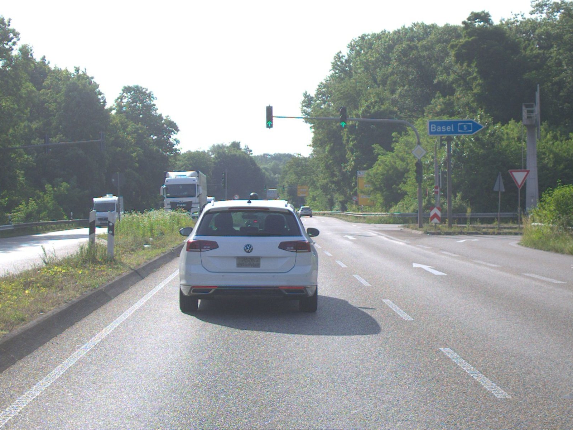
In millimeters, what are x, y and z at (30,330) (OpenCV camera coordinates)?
(-2631, 1177, 12593)

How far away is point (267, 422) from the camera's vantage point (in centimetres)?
837

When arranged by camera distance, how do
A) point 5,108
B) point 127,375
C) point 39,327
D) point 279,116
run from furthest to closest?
point 5,108
point 279,116
point 39,327
point 127,375

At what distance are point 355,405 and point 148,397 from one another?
1.58 metres

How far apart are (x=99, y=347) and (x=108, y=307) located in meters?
4.23

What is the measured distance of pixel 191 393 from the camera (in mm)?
9517

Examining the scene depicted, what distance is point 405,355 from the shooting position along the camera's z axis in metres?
12.0

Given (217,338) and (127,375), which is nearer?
(127,375)

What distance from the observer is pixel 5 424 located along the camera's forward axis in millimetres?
8188

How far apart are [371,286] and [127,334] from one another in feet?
27.4

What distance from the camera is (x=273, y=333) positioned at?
13907 mm

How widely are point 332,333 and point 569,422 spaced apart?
5692 millimetres

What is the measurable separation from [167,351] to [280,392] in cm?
257

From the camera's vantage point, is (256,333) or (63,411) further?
(256,333)

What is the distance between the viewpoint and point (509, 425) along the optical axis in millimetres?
8285

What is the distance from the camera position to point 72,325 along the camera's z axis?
13844mm

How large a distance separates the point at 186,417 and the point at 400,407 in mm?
1651

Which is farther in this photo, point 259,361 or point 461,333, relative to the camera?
point 461,333

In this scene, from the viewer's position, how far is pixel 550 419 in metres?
8.62

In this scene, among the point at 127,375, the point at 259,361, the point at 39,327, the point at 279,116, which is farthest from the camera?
the point at 279,116

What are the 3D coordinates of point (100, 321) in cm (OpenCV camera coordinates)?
(-226, 129, 1492)

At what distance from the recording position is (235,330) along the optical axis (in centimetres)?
1415

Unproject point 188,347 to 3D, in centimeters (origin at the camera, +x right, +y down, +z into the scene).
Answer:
(-100, 135, 1256)
